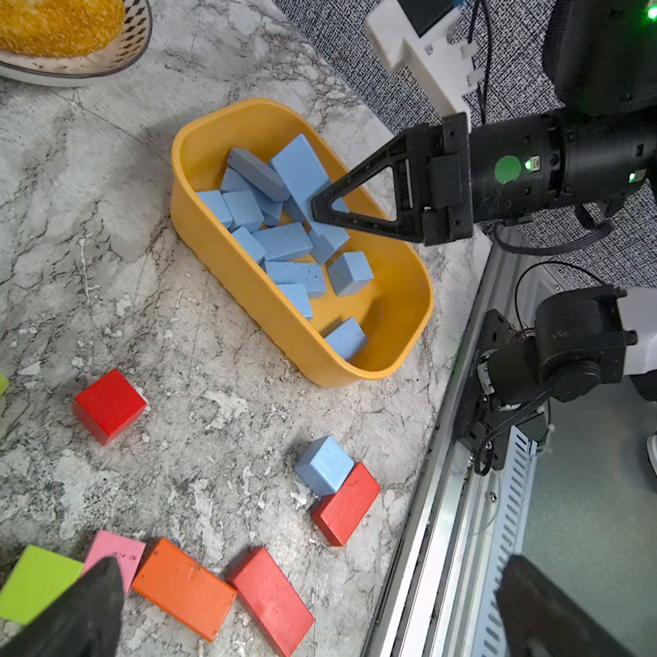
Input: Figure out the distance from the fingertips to the yellow bin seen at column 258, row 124. I need it in mm. Answer in a sentence.
Output: The yellow bin lies roughly 363 mm from the fingertips.
Input: Figure out the distance from the fingertips to the blue cube seen at column 322, row 468. I need it in mm. Answer in a sentence.
Output: The blue cube seen at column 322, row 468 lies roughly 206 mm from the fingertips.
Input: Figure out the distance from the fingertips to the red cube seen at column 109, row 405. I need it in mm. Answer in a sentence.
Output: The red cube seen at column 109, row 405 lies roughly 187 mm from the fingertips.
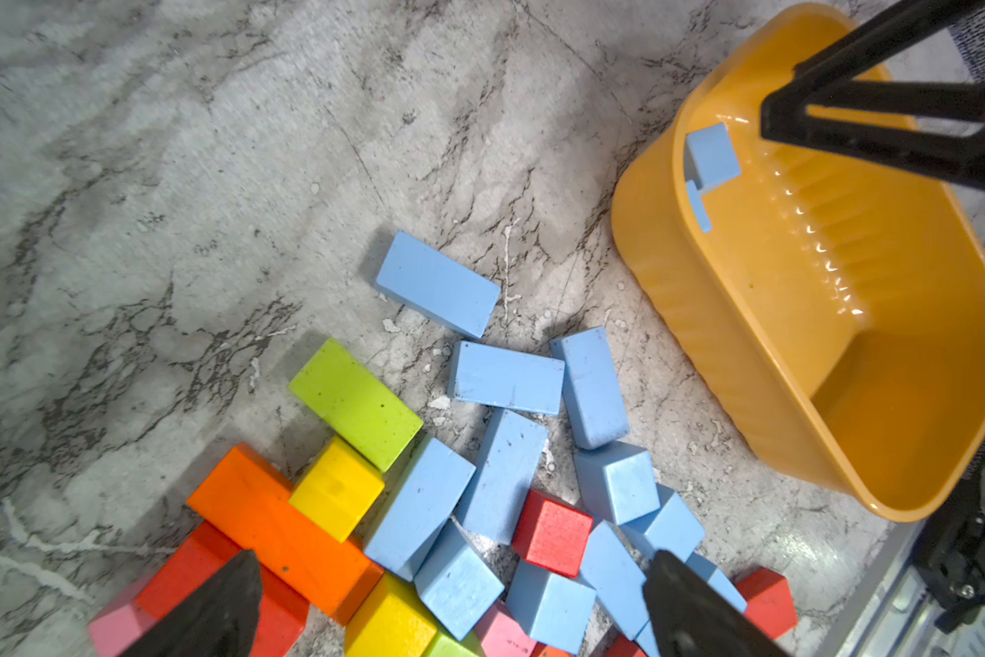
Input: Figure out the distance from the fingertips to the yellow cube seen at column 335, row 494. I need it in mm. Answer in a sentence.
Output: The yellow cube seen at column 335, row 494 lies roughly 83 mm from the fingertips.
Input: Figure out the distance from the fingertips to the yellow tray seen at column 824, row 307. I need it in mm. Answer in a sentence.
Output: The yellow tray lies roughly 327 mm from the fingertips.
Input: Figure out the distance from the fingertips to the green bar seen at column 335, row 385. I need it in mm. Answer in a sentence.
Output: The green bar seen at column 335, row 385 lies roughly 102 mm from the fingertips.
